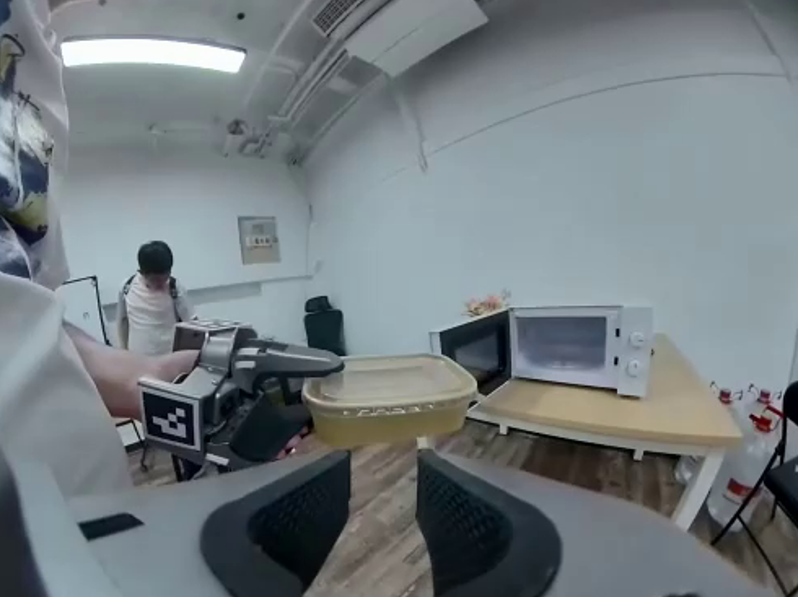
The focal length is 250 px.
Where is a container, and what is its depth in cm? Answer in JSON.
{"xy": [386, 394], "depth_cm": 21.9}
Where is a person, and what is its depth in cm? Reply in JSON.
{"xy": [155, 293], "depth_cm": 101.4}
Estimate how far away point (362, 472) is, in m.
1.432
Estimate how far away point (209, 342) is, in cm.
19.7
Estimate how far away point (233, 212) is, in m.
2.333
